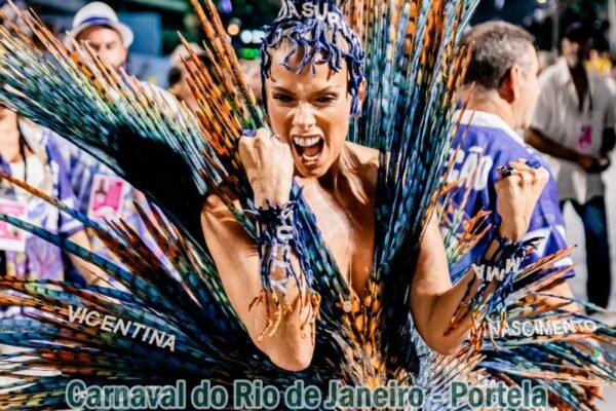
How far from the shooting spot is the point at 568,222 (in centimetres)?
607

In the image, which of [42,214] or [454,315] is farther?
[42,214]

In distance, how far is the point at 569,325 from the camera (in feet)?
7.00

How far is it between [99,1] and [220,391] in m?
1.11

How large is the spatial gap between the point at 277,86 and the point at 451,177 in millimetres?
573

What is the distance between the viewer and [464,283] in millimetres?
1936

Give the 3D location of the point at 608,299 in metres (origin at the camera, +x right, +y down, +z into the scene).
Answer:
(1.12, 0.35, 4.51)

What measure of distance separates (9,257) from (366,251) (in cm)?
117

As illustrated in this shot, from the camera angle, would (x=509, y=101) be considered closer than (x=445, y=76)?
No

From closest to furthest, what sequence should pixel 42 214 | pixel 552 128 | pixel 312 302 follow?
pixel 312 302
pixel 42 214
pixel 552 128

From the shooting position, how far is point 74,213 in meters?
1.96

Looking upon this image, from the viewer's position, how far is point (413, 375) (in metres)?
2.03

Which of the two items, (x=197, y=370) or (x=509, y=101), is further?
(x=509, y=101)

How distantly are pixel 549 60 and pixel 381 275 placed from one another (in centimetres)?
467

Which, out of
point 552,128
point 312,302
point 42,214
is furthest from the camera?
point 552,128

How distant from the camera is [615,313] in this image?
212cm

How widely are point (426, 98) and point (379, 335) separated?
1.32 feet

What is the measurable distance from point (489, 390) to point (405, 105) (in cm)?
51

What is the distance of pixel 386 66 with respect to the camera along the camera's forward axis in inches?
80.0

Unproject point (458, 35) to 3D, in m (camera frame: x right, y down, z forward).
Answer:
(0.25, -0.29, 2.03)

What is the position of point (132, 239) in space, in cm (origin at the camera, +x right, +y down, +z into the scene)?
(-29, 6, 201)

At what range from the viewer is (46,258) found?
2.87 meters

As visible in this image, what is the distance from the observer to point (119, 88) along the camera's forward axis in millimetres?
1966
